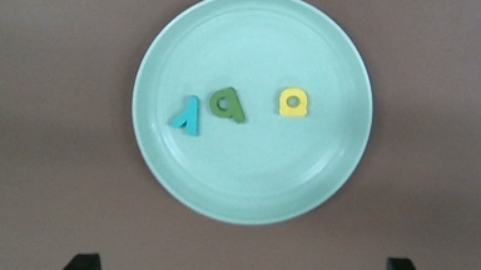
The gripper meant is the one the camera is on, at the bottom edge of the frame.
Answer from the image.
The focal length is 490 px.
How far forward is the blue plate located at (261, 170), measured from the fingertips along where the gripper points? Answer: The blue plate located at (261, 170): 26 cm.
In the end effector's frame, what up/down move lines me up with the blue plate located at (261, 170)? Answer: Shift 4 cm down.
